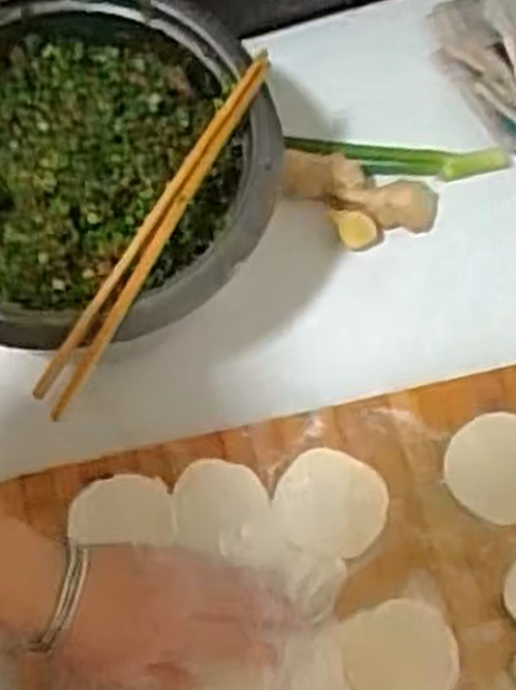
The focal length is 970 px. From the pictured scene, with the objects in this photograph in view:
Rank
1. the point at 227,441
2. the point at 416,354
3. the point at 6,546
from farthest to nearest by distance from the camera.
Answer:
the point at 416,354 > the point at 227,441 > the point at 6,546

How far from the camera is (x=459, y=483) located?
605mm

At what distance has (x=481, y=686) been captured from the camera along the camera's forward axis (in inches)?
21.73

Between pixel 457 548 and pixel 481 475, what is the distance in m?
0.050

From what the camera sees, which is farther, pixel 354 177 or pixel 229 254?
pixel 354 177

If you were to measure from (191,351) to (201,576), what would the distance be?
0.664 feet

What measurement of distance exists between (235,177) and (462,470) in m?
0.235

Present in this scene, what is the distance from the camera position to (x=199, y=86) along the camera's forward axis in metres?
0.667

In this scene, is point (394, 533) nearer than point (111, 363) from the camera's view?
Yes

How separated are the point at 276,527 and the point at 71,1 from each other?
0.366 meters

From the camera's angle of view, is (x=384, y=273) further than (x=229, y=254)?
Yes

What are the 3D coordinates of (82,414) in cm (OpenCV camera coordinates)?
(-12.2, 4.9, 67.3)

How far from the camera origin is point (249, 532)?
59.7 centimetres

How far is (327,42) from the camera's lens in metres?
0.801

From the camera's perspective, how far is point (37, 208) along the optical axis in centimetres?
63.0

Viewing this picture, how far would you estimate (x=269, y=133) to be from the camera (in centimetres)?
62.3

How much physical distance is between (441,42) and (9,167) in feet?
1.142

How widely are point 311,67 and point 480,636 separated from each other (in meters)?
0.458

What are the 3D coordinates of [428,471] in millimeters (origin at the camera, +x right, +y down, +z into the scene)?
(108, 80, 609)

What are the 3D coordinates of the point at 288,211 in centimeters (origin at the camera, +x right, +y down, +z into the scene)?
(2.2, -9.3, 71.4)

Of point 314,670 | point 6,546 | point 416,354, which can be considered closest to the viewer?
point 6,546

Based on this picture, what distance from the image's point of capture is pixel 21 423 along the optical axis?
26.77 inches

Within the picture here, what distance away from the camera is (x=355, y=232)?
0.711m
